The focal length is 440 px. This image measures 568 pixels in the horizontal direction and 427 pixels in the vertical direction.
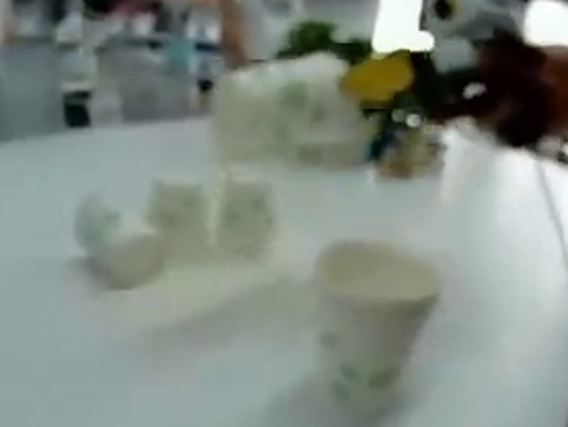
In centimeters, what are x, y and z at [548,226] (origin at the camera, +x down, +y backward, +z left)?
(1.2, -72.5, -50.2)

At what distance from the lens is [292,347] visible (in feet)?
1.045

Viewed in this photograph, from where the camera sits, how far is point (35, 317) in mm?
312

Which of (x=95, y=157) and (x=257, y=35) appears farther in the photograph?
(x=257, y=35)

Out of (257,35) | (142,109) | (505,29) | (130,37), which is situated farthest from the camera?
(130,37)

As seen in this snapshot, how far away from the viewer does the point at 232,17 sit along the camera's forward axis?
158.5 centimetres

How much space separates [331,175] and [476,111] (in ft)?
1.663

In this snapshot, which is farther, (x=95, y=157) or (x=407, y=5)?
(x=407, y=5)

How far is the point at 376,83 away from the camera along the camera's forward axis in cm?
28.8

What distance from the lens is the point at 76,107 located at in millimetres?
2486

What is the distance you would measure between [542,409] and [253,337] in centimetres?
23.2

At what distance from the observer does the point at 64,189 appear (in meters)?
0.620

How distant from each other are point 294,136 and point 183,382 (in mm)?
178

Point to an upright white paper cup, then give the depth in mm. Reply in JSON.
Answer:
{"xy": [372, 319], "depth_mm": 219}

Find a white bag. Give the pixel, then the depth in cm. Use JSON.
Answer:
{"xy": [294, 103], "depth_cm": 27.7}

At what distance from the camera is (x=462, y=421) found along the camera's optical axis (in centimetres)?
25.1

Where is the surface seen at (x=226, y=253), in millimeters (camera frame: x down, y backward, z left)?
(41, -448, 59)

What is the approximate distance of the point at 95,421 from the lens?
0.731 ft

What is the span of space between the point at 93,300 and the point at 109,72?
252.7 centimetres
